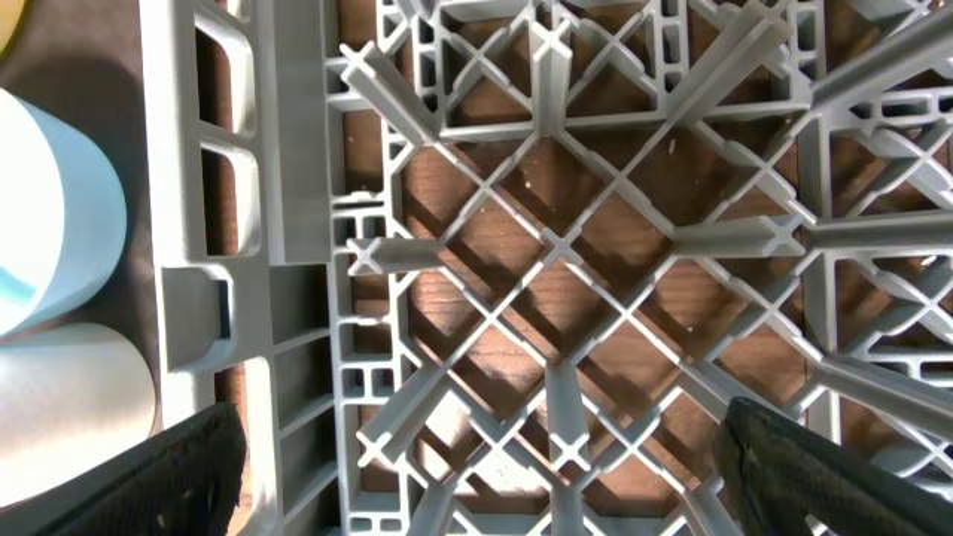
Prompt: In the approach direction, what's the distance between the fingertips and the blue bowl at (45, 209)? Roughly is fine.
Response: Roughly 17cm.

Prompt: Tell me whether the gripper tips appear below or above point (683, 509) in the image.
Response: Above.

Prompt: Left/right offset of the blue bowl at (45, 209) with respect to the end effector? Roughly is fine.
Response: Left by 22cm.

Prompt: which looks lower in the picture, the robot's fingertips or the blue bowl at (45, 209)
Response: The robot's fingertips.

